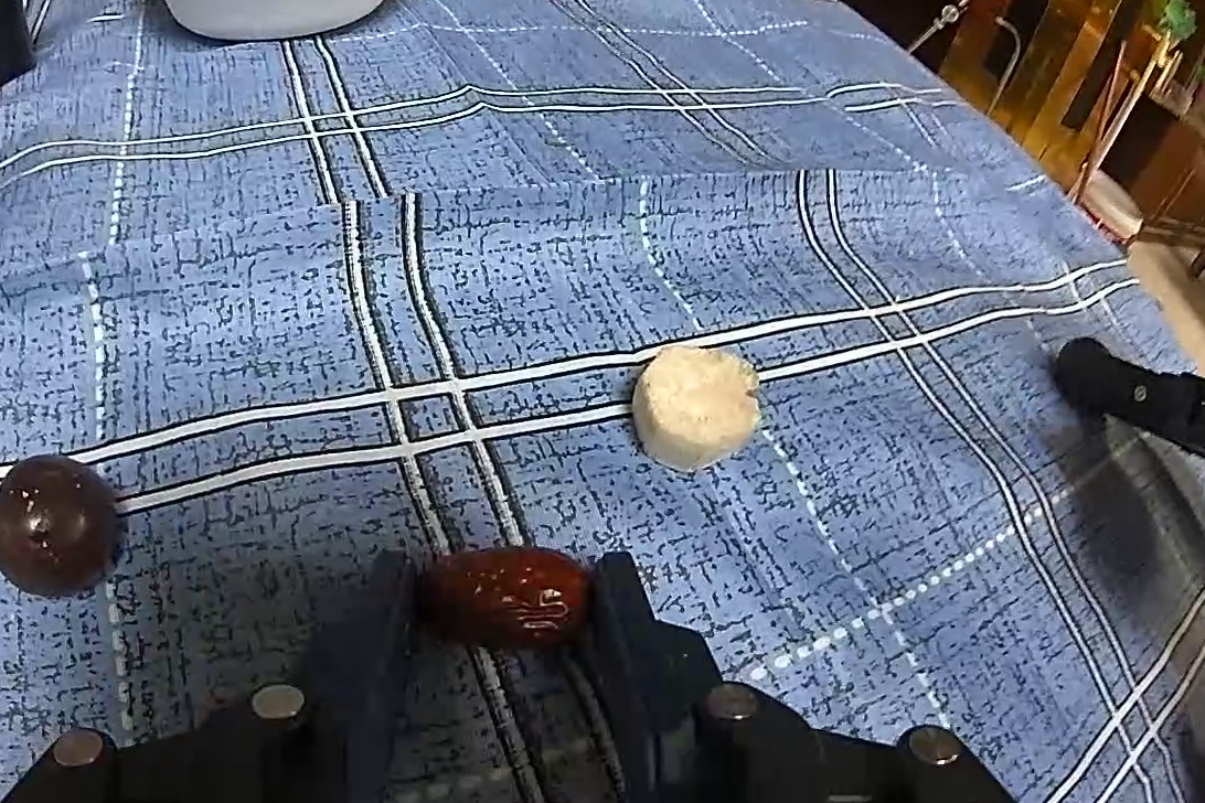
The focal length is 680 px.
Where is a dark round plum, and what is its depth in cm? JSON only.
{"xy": [54, 525], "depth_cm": 10.3}
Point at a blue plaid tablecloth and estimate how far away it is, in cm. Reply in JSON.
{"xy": [620, 150], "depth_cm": 23.3}
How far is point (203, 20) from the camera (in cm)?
24.4
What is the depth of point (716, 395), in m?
0.146
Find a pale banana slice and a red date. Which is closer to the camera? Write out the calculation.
Pale banana slice: pixel (694, 407), depth ~ 14.5 cm
Red date: pixel (507, 597), depth ~ 11.2 cm
Comparison: 11.2 < 14.5
Closer: red date
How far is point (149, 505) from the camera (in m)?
0.126
